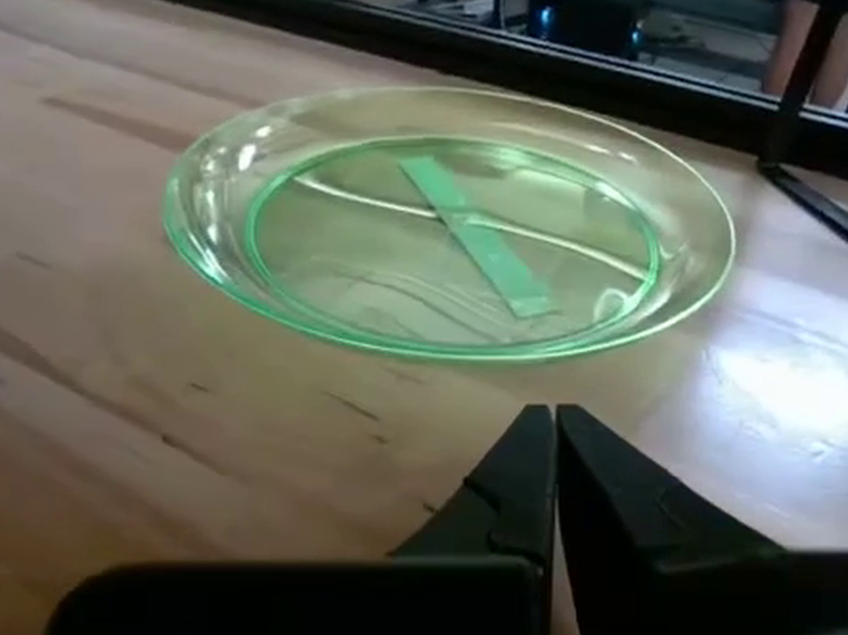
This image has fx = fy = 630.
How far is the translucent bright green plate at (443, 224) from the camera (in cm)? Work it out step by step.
Physical span ≈ 18.1 cm
Opposite edges: (164, 208), (734, 238)
Span in the image = √((734 - 164)² + (238 - 208)²) = 571 px
Depth = focal length × physical span / span in the image = 630 × 18.1 / 571 = 20.0 cm
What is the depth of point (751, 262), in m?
0.202
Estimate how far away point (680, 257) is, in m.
0.201
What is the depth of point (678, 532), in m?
0.064
